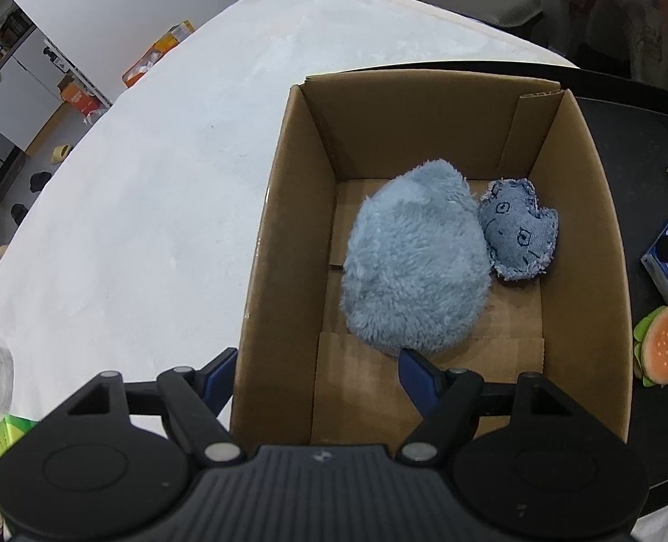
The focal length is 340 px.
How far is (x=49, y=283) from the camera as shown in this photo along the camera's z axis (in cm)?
33.1

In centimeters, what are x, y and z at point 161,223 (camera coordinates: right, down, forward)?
(-16.8, -4.7, 29.7)

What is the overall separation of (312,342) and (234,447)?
134mm

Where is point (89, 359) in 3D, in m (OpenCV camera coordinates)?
(-0.245, 0.089, 0.264)

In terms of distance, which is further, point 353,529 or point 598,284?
point 598,284

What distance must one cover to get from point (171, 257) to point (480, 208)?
25.3 cm

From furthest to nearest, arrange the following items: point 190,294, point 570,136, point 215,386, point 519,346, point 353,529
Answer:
point 190,294 > point 519,346 > point 570,136 > point 215,386 > point 353,529

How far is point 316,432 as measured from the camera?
0.618 feet

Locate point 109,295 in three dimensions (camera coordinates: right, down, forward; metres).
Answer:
(-0.226, 0.024, 0.285)

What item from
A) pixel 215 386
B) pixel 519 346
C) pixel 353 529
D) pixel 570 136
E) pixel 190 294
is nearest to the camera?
pixel 353 529

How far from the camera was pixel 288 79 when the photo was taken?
0.33 meters

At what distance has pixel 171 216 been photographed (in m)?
0.30

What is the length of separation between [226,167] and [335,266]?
0.16 metres

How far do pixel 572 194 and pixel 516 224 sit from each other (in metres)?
0.04

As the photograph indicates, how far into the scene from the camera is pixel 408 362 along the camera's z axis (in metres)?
0.13

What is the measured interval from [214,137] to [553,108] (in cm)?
31.3

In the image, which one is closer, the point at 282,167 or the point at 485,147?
the point at 282,167

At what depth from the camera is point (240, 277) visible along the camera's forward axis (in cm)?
24.9

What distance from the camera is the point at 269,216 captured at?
0.14 metres

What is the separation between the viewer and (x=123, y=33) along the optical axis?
88.9 centimetres

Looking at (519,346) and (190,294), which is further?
(190,294)

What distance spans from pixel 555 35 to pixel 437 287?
620 millimetres

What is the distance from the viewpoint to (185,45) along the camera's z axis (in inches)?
17.63
